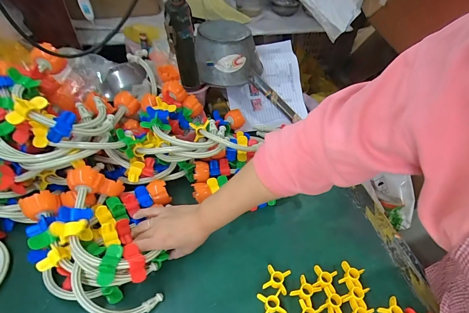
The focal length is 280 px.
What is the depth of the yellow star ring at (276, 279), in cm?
48.9
